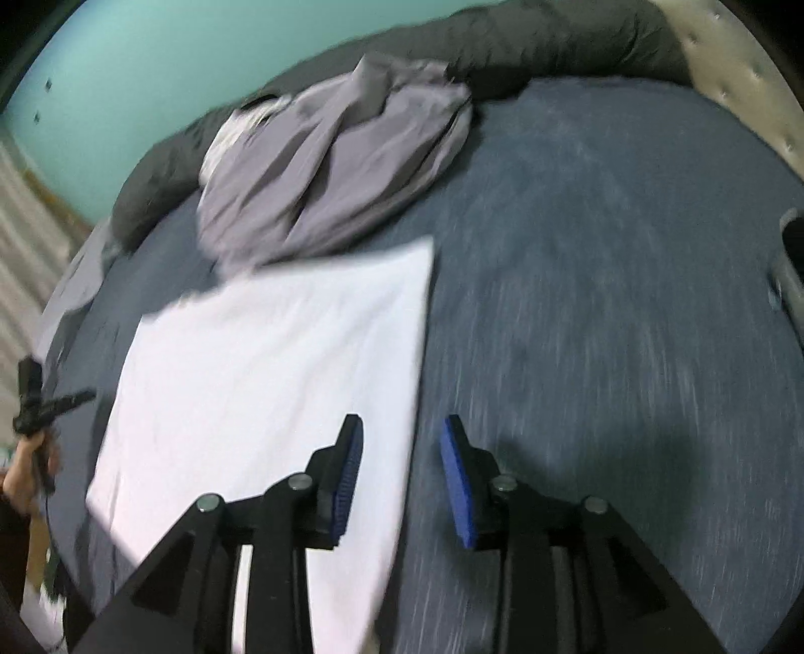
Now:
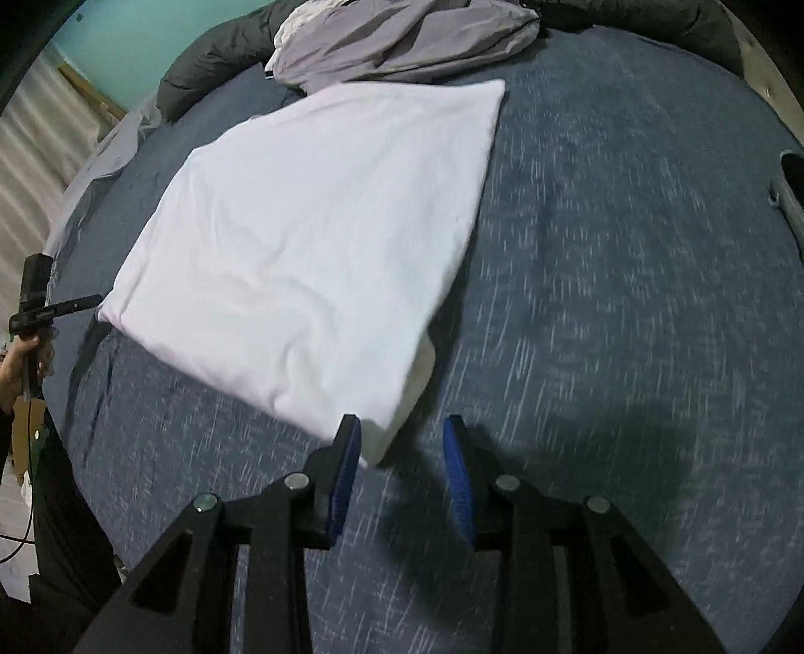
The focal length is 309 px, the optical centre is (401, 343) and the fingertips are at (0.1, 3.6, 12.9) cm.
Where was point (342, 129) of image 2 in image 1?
[254, 354]
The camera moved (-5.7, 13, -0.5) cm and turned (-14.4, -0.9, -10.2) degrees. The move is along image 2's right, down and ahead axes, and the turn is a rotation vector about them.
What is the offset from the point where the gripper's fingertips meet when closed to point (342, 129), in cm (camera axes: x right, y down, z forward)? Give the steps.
Same point in image 1: (254, 354)
Lens distortion: too large to triangulate
Depth: about 23.4 cm
Right of the camera: about -5.5 cm
Down from the camera: about -20.0 cm
Offset = (right, down, depth) - fingertips = (-5.5, -20.0, 23.4) - (0.1, 3.6, 12.9) = (-5.6, -23.6, 10.5) cm
Between the fingers? no
